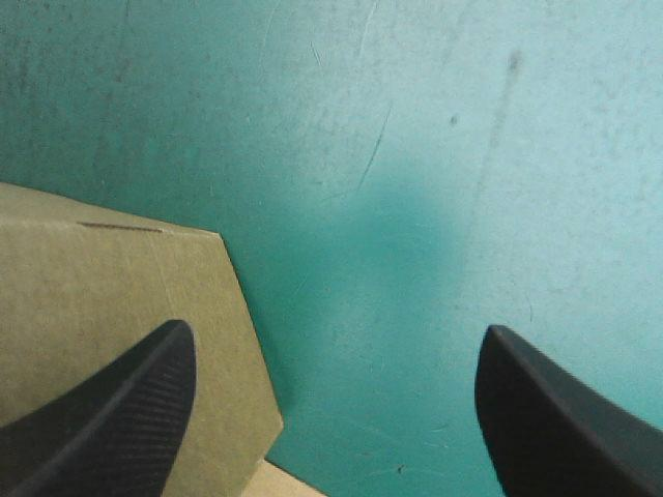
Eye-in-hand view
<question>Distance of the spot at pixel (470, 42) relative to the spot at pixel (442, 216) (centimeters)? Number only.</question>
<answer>8.4</answer>
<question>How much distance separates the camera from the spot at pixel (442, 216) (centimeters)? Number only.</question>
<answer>25.3</answer>
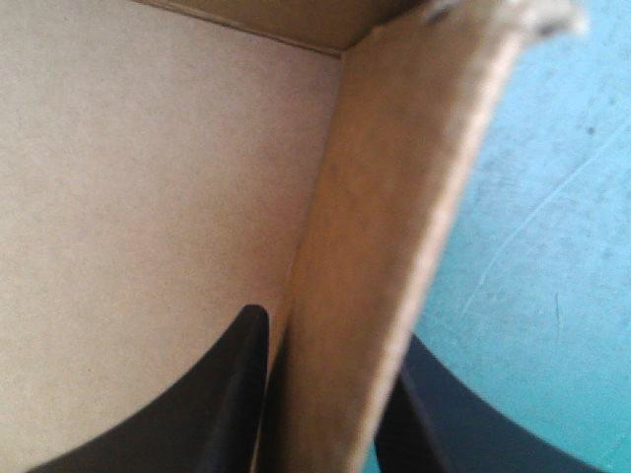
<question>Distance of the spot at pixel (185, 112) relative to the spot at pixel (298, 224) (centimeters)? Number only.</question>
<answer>4.7</answer>
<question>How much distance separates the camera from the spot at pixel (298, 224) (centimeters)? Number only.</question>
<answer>14.9</answer>
